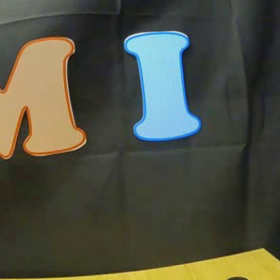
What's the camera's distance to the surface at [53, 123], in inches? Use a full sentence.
From where the picture was taken, the surface at [53, 123] is about 27.1 in away.

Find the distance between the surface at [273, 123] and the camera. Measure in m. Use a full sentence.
From where the picture was taken, the surface at [273, 123] is about 0.773 m away.

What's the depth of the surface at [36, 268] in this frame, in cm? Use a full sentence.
The surface at [36, 268] is at a depth of 68.1 cm.

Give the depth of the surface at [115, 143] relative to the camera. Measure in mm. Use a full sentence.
Relative to the camera, the surface at [115, 143] sits at a depth of 711 mm.

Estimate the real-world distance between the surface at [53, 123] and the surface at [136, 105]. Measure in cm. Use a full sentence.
The actual distance between the surface at [53, 123] and the surface at [136, 105] is close to 19.5 cm.

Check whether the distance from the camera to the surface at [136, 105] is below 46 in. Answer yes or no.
Yes

